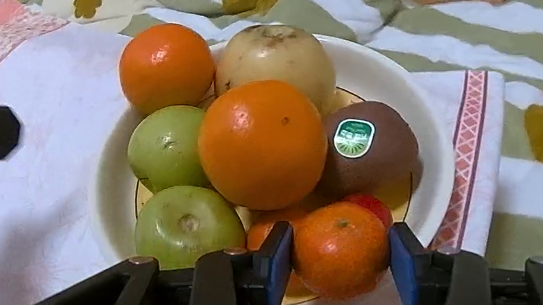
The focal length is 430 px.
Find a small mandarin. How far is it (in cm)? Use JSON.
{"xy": [341, 252], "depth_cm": 12.9}
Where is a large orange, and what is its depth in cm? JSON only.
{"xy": [263, 144], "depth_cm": 17.8}
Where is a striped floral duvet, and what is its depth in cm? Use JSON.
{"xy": [506, 6], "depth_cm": 71.0}
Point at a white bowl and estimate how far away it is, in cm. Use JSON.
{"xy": [431, 160], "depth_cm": 22.6}
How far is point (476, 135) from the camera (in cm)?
26.9
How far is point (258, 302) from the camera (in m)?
0.10
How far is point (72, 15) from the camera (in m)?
0.72
